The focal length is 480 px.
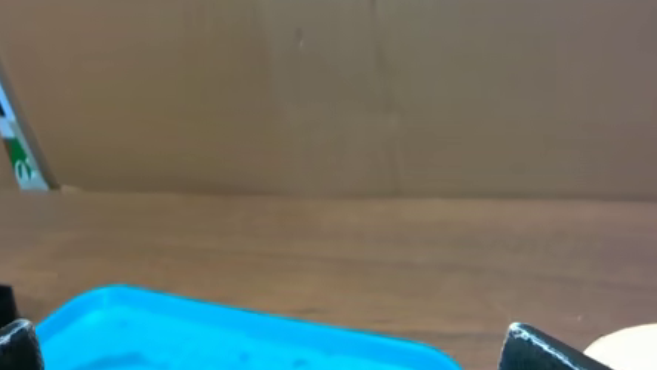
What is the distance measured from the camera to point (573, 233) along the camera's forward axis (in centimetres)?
54.1

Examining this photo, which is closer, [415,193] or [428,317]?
[428,317]

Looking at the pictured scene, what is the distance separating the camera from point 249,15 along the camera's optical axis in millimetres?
627

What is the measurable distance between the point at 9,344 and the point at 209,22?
63.4 centimetres

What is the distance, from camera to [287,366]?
39.7 centimetres

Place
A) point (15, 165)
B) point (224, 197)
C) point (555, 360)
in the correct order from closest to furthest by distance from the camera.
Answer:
point (555, 360) → point (224, 197) → point (15, 165)

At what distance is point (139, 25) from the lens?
27.00 inches

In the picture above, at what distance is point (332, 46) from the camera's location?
24.17 inches

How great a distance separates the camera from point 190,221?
69.5 cm

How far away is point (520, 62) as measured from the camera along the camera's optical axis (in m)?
0.562

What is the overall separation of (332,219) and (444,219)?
0.460 feet

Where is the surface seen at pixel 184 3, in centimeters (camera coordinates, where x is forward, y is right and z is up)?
(64.7, -20.3, 25.5)

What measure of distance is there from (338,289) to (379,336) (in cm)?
10.5

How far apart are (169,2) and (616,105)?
0.570 m

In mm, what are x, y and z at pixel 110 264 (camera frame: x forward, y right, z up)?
(605, -288, -105)

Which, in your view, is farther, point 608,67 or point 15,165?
point 15,165

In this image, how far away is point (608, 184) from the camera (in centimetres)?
59.1

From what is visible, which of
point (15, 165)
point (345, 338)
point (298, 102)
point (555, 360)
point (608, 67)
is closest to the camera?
point (555, 360)

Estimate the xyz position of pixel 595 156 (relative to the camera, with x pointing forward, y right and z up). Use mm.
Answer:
(583, 300, 33)

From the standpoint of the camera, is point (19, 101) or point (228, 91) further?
point (19, 101)

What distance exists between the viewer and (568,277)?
1.550 feet

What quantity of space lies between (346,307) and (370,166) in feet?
0.829

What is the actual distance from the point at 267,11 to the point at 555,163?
400 mm
